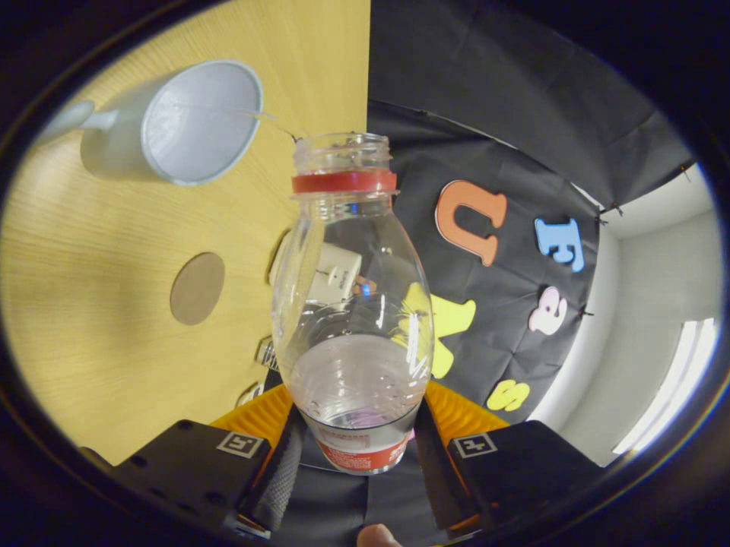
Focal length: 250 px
The picture puts the round brown coaster at (198, 289) at a depth of 29.8 cm.
The distance of the round brown coaster at (198, 289) from the spot at (364, 345) is about 32.1 cm.
The direct distance between the spot at (204, 349) and the spot at (404, 226) works out to 73.6 cm.
The estimated depth of the spot at (369, 428) from the camera is 8.5 cm.
The picture puts the spot at (480, 124) at a depth of 82.3 cm.
Relative to the camera, the spot at (509, 277) sits at a depth of 91.1 cm.
The camera is separated from the spot at (284, 357) by 8.7 cm.
The spot at (404, 226) lies at roughly 84.8 cm from the camera.
